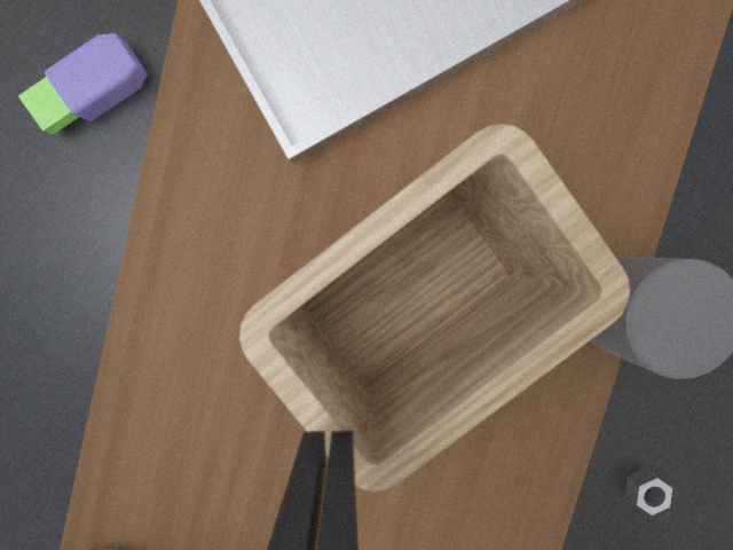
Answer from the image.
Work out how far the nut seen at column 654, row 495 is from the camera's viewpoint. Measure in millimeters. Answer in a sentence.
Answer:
The nut seen at column 654, row 495 is at a depth of 188 millimeters.
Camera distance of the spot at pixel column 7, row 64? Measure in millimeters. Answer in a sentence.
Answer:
The spot at pixel column 7, row 64 lies at roughly 168 millimeters from the camera.
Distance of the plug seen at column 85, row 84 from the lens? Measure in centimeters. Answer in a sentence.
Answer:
Looking through the camera, the plug seen at column 85, row 84 is about 15.8 centimeters away.
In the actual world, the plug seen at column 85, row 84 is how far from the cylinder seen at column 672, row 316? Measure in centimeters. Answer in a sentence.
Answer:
The actual distance between the plug seen at column 85, row 84 and the cylinder seen at column 672, row 316 is close to 25.0 centimeters.
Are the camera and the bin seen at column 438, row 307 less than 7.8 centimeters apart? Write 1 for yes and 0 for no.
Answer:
0
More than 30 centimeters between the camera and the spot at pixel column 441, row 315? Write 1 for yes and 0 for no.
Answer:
0
